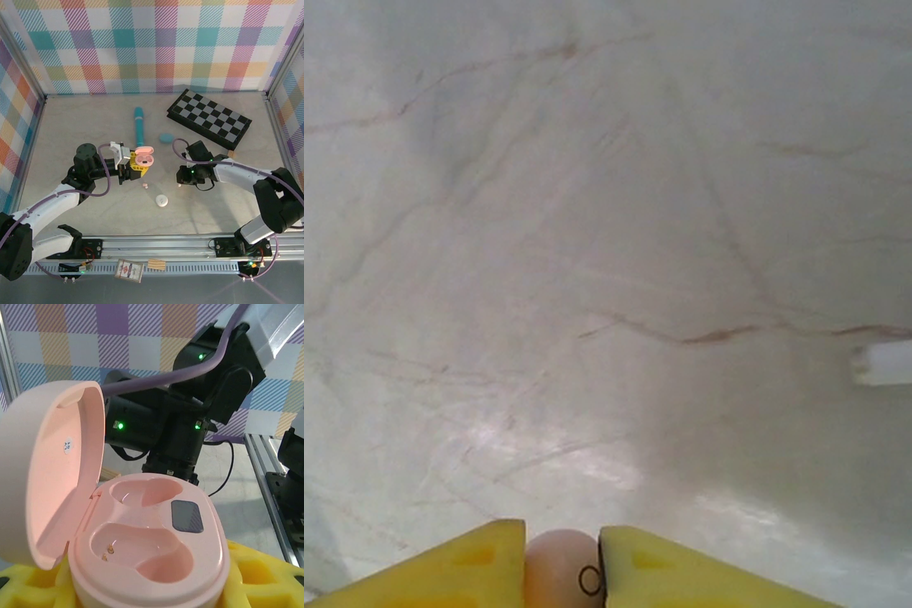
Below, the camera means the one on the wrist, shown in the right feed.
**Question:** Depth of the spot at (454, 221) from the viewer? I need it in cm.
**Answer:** 12.3 cm

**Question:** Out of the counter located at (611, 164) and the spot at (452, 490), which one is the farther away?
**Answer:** the spot at (452, 490)

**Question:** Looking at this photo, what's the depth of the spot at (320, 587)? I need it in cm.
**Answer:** 15.5 cm

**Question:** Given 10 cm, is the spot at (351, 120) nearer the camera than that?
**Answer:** nope

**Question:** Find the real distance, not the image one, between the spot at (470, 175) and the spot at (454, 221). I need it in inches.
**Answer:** 0.4 in

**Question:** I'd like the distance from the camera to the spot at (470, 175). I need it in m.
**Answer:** 0.120 m

